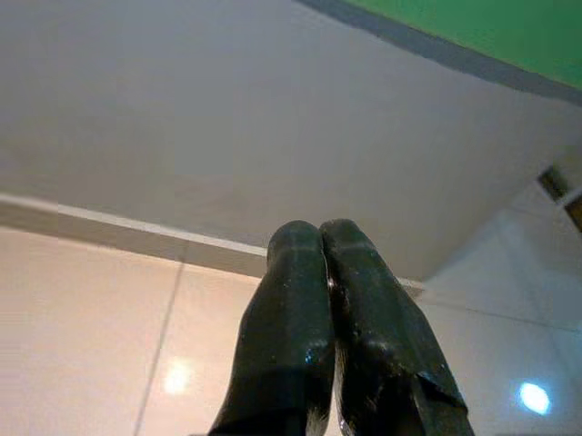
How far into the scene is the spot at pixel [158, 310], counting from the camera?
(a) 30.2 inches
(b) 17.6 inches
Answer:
(a)
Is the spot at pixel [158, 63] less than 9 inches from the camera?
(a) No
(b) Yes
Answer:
(a)
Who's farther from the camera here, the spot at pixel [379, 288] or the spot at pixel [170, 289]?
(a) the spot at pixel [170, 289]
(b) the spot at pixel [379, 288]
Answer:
(a)
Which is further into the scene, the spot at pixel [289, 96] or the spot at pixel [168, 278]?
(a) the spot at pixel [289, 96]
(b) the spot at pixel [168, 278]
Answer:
(b)
